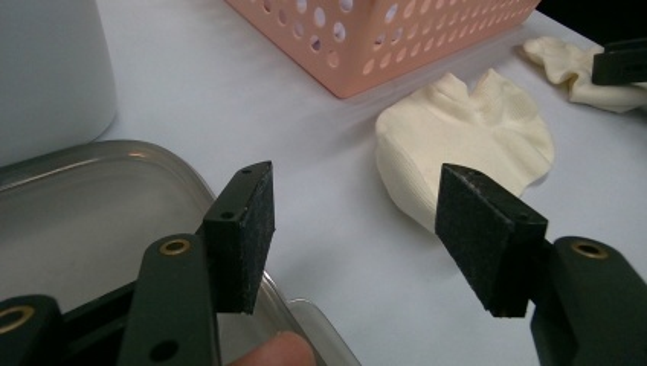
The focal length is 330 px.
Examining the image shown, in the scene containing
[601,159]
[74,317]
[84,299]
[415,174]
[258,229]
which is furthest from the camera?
[601,159]

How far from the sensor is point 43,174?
125mm

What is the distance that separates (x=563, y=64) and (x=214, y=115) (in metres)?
0.29

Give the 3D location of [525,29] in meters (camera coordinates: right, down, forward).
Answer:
(0.198, -0.151, 0.322)

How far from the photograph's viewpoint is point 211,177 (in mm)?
146

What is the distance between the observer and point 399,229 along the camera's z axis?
15.1cm

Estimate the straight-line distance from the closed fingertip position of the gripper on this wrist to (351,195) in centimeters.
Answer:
4.4

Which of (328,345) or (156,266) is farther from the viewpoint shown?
(328,345)

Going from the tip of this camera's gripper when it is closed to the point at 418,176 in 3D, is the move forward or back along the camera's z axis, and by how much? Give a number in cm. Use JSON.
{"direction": "forward", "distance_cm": 2.8}

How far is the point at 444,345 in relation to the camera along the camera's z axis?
4.90 inches

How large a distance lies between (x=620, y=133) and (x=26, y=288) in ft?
1.15

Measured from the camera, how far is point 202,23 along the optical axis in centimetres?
21.5

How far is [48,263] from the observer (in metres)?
0.11

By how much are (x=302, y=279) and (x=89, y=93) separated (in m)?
0.11

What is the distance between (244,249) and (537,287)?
62 millimetres

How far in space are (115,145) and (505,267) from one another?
149 mm

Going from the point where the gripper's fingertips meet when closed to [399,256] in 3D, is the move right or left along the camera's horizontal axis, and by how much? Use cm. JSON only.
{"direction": "right", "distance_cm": 2.3}

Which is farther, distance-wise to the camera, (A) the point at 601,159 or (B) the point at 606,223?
(A) the point at 601,159

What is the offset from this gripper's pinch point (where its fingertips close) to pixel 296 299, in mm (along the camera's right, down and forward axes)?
(-19, 36, 9)

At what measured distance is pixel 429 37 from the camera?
20.7cm

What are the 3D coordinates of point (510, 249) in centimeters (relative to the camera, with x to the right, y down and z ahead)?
(4.0, 1.4, 7.1)

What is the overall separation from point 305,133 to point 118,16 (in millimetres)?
142

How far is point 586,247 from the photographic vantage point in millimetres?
67

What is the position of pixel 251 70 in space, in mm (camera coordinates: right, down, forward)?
(-43, -67, 197)

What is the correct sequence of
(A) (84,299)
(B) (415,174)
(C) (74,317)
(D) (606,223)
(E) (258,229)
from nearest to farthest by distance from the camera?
(C) (74,317) < (E) (258,229) < (A) (84,299) < (B) (415,174) < (D) (606,223)

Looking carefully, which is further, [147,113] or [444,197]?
[147,113]

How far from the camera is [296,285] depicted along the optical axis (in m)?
0.13
